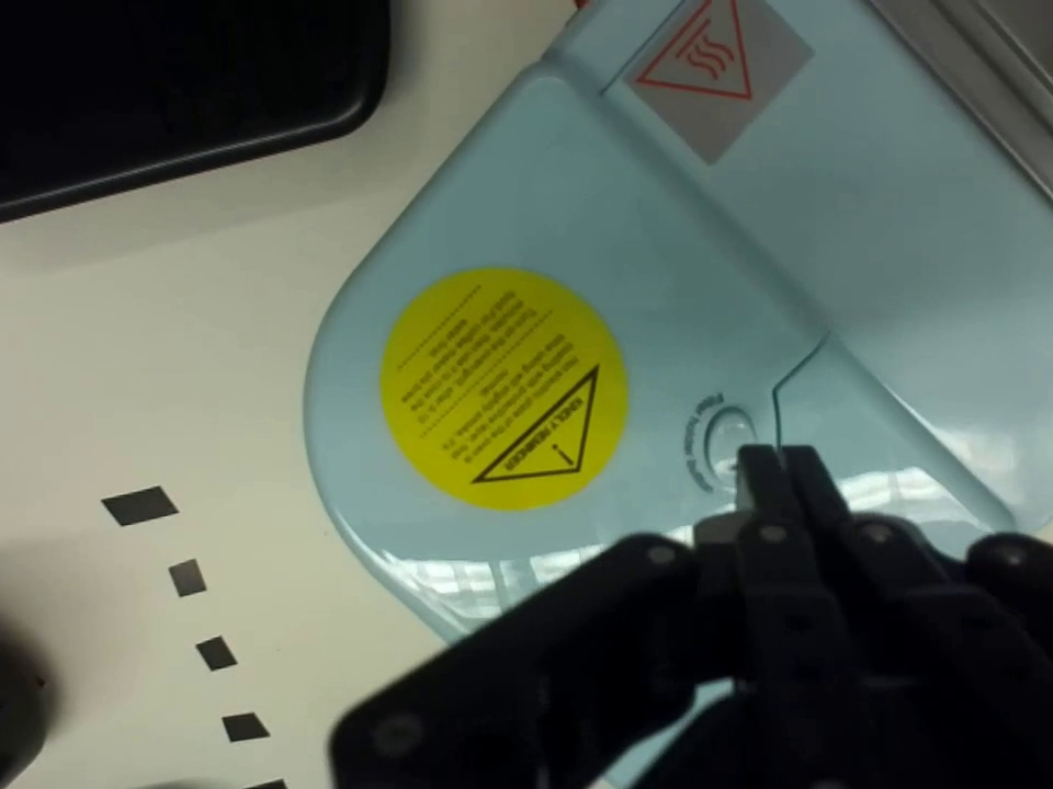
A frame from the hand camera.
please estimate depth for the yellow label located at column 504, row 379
about 21.2 cm
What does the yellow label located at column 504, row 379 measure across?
about 6.6 cm
